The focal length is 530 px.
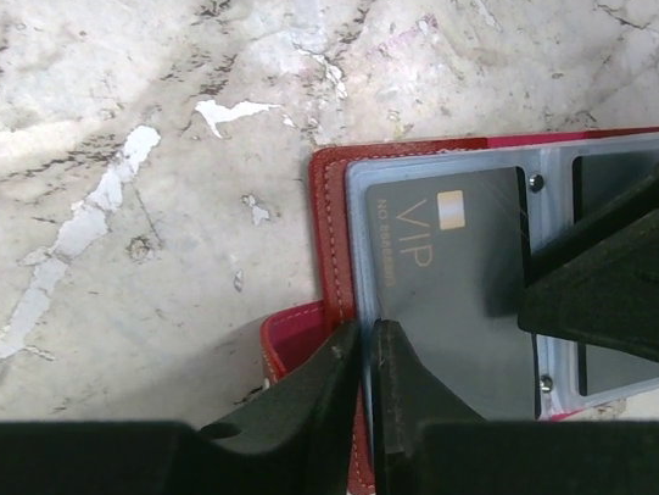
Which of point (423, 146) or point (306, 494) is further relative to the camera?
point (423, 146)

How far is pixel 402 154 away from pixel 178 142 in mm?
61

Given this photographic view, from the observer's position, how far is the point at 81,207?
0.130 metres

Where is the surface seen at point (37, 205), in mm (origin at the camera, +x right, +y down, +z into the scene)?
(-65, -9, 127)

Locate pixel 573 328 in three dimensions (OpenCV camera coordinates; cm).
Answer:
(7.0, 2.3, 14.4)

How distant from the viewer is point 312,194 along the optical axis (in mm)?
148

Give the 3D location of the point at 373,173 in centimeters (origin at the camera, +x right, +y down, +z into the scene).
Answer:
(1.3, -2.1, 14.9)

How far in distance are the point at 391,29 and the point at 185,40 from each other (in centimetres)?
5.7

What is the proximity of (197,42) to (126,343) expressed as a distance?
0.076 meters

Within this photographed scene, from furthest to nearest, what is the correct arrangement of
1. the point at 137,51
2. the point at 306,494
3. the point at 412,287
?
the point at 412,287
the point at 137,51
the point at 306,494

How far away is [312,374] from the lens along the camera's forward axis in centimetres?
10.0

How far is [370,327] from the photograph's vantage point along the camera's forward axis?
150 millimetres

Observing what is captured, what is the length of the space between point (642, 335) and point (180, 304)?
124 mm

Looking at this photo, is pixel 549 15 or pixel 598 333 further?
pixel 549 15

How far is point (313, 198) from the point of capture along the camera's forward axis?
0.148 m

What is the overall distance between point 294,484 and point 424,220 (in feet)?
0.335

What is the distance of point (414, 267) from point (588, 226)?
58 mm

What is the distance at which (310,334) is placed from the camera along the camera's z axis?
0.150 metres

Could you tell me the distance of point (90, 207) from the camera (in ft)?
0.428

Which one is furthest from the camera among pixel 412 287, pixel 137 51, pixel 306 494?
pixel 412 287

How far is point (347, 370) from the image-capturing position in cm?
12.4

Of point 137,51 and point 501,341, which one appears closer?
point 137,51

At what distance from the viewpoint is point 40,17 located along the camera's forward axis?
0.124 m
